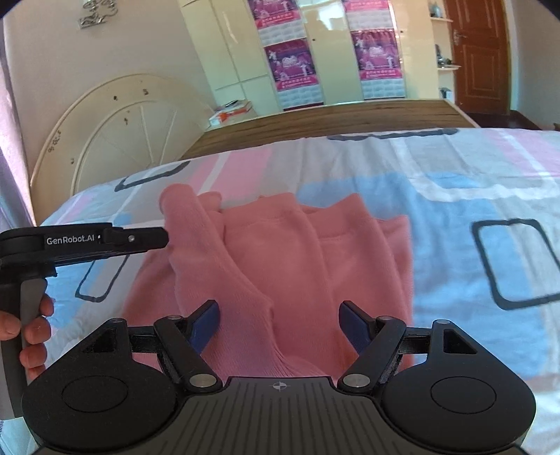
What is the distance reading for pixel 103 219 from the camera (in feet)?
1.635

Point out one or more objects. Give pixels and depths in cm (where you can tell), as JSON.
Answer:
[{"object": "brown door", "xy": [480, 53]}, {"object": "pink knit garment", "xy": [280, 252], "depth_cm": 23.2}, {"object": "cream headboard", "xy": [116, 133], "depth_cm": 116.0}, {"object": "patterned bed sheet", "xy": [455, 210], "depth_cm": 24.5}]

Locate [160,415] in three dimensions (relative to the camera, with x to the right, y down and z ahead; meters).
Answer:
(-0.025, 0.037, 0.042)

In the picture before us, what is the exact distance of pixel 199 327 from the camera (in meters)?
0.101

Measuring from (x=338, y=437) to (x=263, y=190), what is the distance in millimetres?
355

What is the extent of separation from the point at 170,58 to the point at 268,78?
0.897 m

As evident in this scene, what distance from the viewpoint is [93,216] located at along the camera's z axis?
53.4 centimetres

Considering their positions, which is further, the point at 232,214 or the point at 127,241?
the point at 232,214

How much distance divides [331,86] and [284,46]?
567mm

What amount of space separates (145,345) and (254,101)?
254.6 cm

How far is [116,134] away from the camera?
1168 millimetres

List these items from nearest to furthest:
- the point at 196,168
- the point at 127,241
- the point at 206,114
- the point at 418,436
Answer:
the point at 418,436 < the point at 127,241 < the point at 196,168 < the point at 206,114

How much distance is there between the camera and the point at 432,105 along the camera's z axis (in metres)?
1.365

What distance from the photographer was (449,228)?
0.232 m

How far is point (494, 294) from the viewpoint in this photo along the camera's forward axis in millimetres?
167

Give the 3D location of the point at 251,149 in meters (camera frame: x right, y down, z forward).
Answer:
(-0.059, -0.183, 0.500)

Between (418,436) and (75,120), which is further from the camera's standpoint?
(75,120)

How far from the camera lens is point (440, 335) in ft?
0.237
